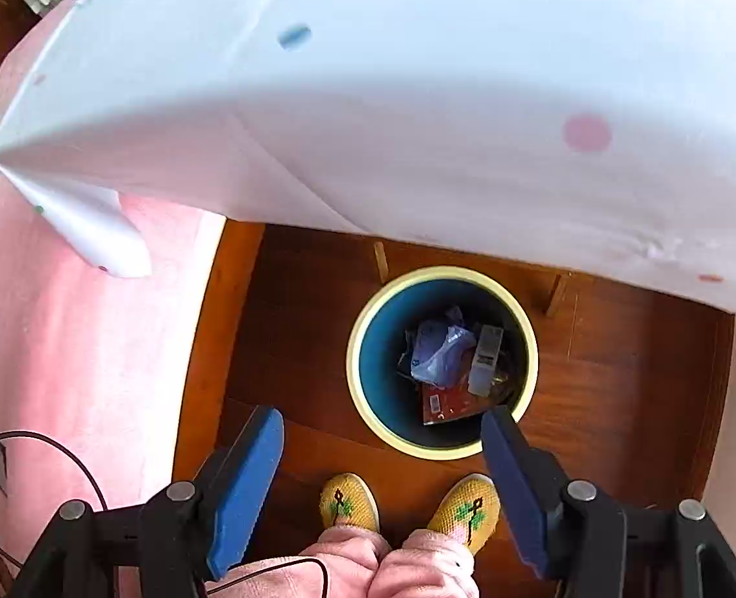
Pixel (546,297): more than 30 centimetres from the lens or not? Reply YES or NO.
YES.

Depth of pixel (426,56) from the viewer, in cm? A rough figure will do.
10

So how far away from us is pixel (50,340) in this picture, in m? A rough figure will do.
0.35

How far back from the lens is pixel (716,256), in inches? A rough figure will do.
4

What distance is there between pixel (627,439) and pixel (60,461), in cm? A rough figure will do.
90

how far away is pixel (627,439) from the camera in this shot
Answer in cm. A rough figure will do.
61

